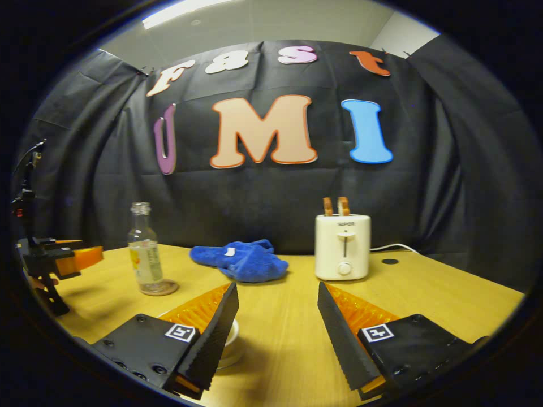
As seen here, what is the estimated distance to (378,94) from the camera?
0.55m

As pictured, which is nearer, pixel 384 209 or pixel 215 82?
pixel 384 209

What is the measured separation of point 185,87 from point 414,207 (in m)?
1.18

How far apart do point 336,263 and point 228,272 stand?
265mm

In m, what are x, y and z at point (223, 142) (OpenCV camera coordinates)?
(-0.184, -0.260, 0.633)

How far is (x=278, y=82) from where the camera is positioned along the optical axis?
0.62m

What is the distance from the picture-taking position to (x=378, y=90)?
21.62 inches

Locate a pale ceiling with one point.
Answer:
[258, 22]

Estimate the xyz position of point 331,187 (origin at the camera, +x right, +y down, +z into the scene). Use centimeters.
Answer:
(20.8, -6.3, 60.7)

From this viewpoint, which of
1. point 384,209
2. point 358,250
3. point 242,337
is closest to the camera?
point 242,337

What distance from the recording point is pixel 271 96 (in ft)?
2.02

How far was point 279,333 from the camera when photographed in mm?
197

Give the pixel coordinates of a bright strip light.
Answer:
(177, 11)

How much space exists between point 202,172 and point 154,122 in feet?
1.25

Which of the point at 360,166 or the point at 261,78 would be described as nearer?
the point at 360,166

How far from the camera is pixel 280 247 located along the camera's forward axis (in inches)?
26.67

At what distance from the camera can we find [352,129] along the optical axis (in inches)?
22.67

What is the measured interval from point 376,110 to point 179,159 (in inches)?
32.68

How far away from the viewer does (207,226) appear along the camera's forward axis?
691 millimetres
